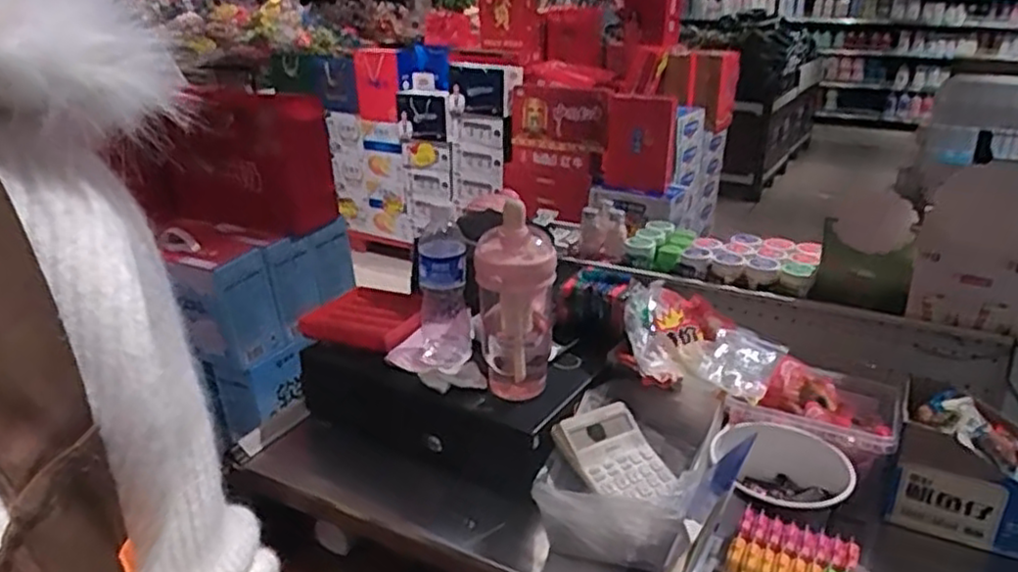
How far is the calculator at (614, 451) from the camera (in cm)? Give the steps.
Endpoints: (592, 409), (656, 500)
Physical span ≈ 13.2 cm
Span in pixels = √((656 − 592)² + (500 − 409)²) = 111 px
Focal length ≈ 720 px
Distance from the camera = focal length × physical span / span in pixels = 720 × 13.2 / 111 = 85.6 cm
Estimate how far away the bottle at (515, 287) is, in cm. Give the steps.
Endpoints: (515, 198), (515, 401)
Physical span ≈ 24.9 cm
Span in pixels = 401 − 198 = 203 px
Distance from the camera = focal length × physical span / span in pixels = 720 × 24.9 / 203 = 88.3 cm
